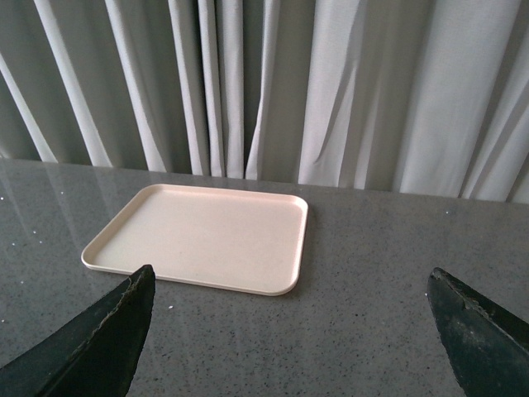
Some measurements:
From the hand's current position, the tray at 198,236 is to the left.
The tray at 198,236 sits 50.8 cm from the camera.
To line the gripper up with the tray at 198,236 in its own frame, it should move 11.1 cm to the left and 23.0 cm down.
